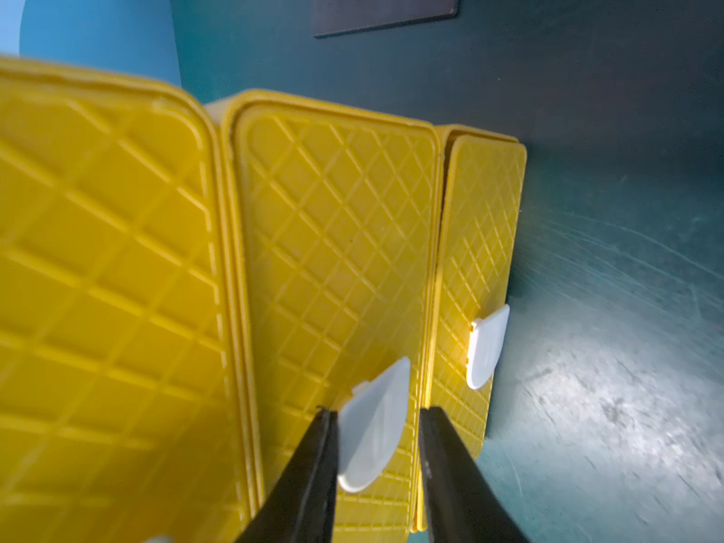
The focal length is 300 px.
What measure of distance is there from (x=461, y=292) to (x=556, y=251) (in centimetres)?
6.1

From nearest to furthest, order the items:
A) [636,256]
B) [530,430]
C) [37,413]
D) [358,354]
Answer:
[37,413], [358,354], [636,256], [530,430]

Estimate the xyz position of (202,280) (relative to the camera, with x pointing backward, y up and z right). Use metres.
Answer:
(-0.068, -0.002, -0.035)

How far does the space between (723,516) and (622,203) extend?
0.425 feet

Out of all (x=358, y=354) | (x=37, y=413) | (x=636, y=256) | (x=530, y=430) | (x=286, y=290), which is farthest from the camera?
(x=530, y=430)

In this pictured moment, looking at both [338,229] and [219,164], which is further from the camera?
[338,229]

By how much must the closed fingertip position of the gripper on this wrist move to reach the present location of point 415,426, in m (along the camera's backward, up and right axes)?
(-0.039, -0.015, 0.016)

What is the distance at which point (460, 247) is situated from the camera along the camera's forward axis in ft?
0.419

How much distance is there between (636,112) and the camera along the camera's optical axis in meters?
0.122

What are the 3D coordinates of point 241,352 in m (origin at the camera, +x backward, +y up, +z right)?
(-0.077, -0.019, -0.030)

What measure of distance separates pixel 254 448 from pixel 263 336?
0.030m

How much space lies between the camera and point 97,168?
5.4 cm

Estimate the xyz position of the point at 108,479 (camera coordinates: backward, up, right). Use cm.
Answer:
(-6.5, -4.0, -5.2)

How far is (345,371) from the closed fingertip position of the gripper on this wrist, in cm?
2.2

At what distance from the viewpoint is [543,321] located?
0.543 ft

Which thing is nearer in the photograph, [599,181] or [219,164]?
[219,164]

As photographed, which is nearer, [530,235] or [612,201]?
[612,201]

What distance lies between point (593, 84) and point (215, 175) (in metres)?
0.161

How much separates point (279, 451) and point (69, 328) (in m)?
0.060

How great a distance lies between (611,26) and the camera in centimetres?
12.3

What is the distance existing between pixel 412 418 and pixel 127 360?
107 millimetres

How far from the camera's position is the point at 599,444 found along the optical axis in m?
0.157

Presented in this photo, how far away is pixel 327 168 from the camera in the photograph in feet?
0.263

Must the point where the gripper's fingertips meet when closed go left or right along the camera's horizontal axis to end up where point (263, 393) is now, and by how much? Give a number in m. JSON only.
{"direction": "left", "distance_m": 0.034}

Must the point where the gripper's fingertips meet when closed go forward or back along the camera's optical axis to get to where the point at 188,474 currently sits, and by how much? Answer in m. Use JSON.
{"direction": "back", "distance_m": 0.020}

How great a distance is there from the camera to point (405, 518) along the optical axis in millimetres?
146

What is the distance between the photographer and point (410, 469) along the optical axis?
5.49 inches
